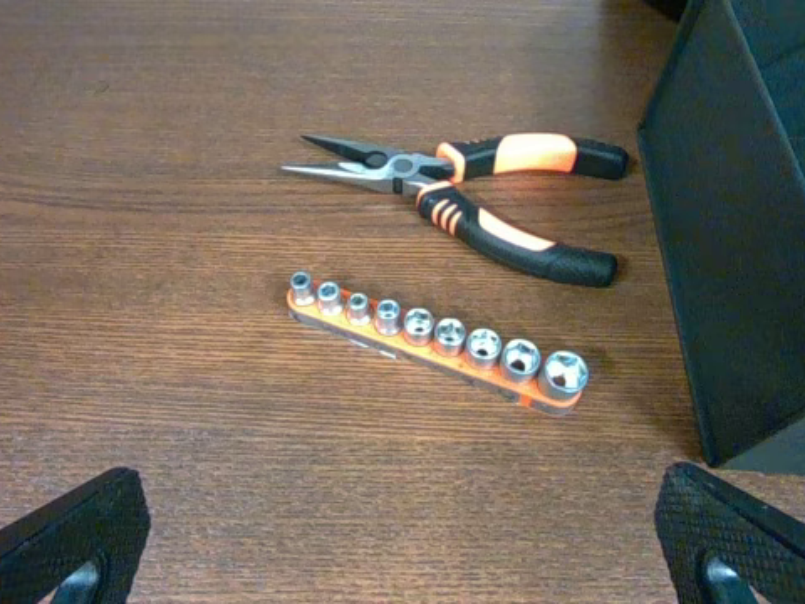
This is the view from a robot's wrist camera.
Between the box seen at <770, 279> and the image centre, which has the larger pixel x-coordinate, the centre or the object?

The object

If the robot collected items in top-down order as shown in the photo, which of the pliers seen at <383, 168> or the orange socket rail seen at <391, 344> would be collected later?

The orange socket rail

